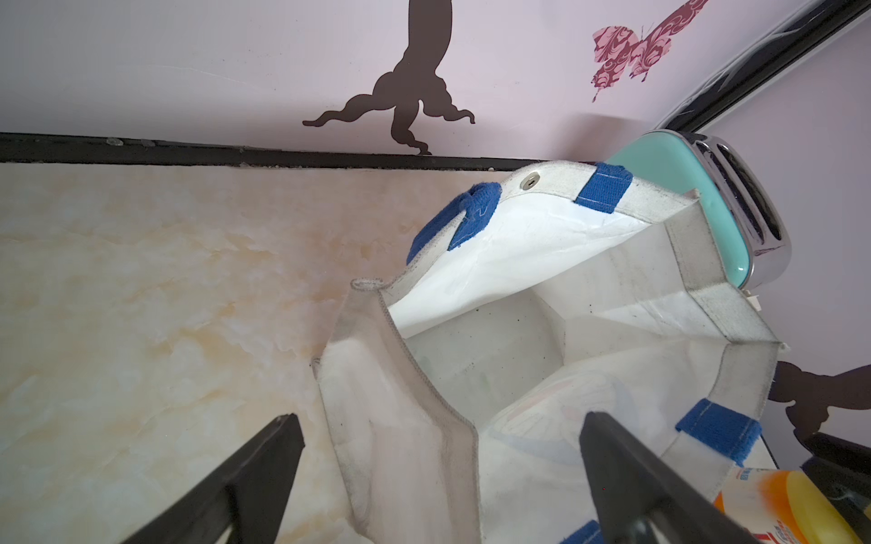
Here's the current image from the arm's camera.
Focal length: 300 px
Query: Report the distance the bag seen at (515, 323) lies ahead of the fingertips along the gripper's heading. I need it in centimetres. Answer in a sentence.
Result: Measured along the approach axis, the fingertips are short of the bag seen at (515, 323) by 28.3 centimetres.
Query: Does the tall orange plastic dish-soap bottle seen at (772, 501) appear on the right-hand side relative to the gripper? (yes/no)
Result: Yes.
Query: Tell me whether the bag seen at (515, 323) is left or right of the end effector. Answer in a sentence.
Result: Relative to the gripper, the bag seen at (515, 323) is on the right.
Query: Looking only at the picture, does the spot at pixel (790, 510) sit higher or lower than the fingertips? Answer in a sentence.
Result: The spot at pixel (790, 510) is lower in the picture.
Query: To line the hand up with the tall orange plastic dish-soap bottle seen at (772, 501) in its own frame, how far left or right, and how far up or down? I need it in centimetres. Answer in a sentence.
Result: The alignment correction needed for the tall orange plastic dish-soap bottle seen at (772, 501) in the end effector's frame is 27.4 centimetres right and 19.0 centimetres down.
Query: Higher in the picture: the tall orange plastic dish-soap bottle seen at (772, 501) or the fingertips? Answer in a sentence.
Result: The fingertips are higher in the picture.
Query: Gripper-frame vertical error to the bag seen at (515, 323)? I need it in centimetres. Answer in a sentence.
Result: In the gripper's frame, the vertical correction needed to align with the bag seen at (515, 323) is 18.0 centimetres down.
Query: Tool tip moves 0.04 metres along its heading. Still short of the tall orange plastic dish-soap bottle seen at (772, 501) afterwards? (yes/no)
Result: Yes.
